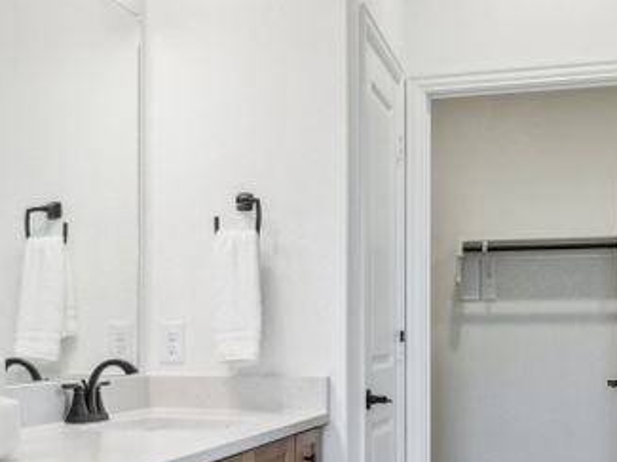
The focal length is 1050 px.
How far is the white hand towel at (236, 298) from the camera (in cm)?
281.2
